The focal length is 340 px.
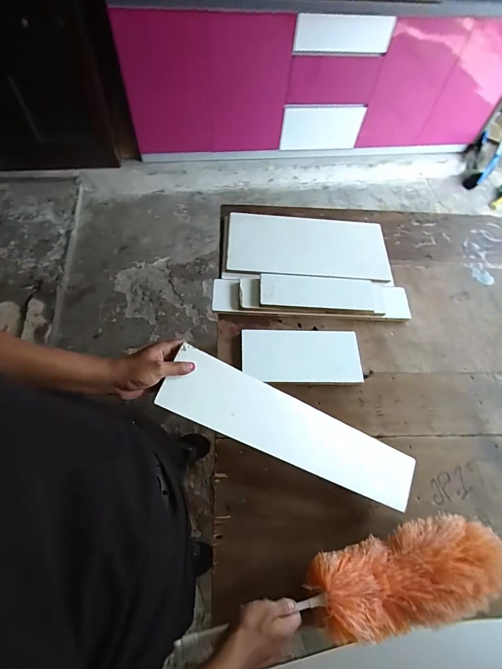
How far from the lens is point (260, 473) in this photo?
0.762 meters

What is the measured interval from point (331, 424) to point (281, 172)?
6.694 ft

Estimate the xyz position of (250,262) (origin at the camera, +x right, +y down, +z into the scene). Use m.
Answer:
(-0.001, -0.204, 0.981)

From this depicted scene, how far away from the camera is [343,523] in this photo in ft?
2.325

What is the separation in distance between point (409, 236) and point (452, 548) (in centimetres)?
89.0

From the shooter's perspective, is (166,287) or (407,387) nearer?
(407,387)

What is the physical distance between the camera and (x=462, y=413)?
0.849 metres

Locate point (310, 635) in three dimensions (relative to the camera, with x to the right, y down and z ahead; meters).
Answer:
(0.218, 1.097, 1.255)

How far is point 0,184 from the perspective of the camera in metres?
2.161

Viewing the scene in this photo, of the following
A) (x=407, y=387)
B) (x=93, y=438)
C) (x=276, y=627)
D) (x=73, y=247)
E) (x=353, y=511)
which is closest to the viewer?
(x=93, y=438)

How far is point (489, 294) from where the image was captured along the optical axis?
1.042 metres

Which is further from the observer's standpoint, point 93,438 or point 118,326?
point 118,326

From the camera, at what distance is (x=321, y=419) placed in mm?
653

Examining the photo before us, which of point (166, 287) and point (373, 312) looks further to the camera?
point (166, 287)

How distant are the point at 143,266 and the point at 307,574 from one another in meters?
1.718

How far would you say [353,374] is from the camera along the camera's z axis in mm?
859

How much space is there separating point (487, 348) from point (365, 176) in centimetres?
176.2

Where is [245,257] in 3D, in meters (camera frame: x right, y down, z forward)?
(-0.015, -0.223, 0.990)

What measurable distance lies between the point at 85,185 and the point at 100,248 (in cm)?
49.2

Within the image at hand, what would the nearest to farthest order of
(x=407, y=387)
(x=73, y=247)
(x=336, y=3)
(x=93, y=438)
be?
(x=93, y=438) → (x=407, y=387) → (x=336, y=3) → (x=73, y=247)

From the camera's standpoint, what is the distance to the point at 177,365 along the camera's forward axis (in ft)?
1.756

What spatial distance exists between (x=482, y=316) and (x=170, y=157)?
1988mm

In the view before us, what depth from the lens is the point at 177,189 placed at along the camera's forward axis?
88.03 inches
